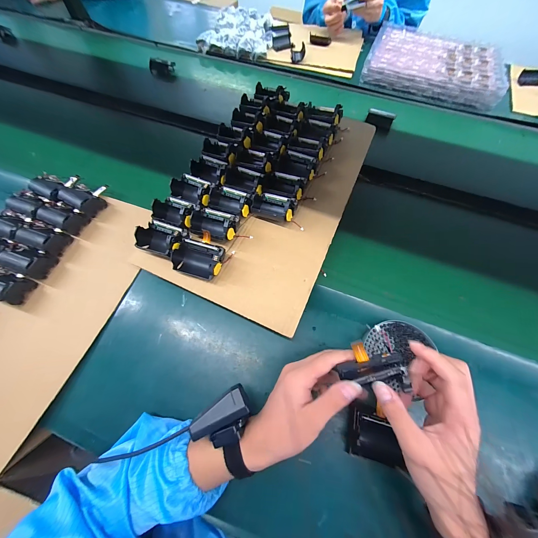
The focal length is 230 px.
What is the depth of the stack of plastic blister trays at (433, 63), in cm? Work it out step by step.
Edges: (367, 54), (508, 86)
Physical span ≈ 44.6 cm
Apparent span = √((508 - 367)² + (86 - 54)²) = 145 px
Depth = focal length · physical span / apparent span = 230 · 44.6 / 145 = 70.7 cm
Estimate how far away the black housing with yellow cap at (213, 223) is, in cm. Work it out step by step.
Edges: (190, 218), (236, 233)
Physical span ≈ 8.1 cm
Apparent span = √((236 - 190)² + (233 - 218)²) = 48 px
Depth = focal length · physical span / apparent span = 230 · 8.1 / 48 = 38.8 cm
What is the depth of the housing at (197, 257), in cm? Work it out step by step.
Edges: (171, 252), (222, 265)
Physical span ≈ 8.2 cm
Apparent span = √((222 - 171)² + (265 - 252)²) = 53 px
Depth = focal length · physical span / apparent span = 230 · 8.2 / 53 = 35.6 cm
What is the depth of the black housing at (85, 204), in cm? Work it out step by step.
Edges: (59, 188), (102, 211)
Physical span ≈ 9.8 cm
Apparent span = √((102 - 59)² + (211 - 188)²) = 49 px
Depth = focal length · physical span / apparent span = 230 · 9.8 / 49 = 46.0 cm
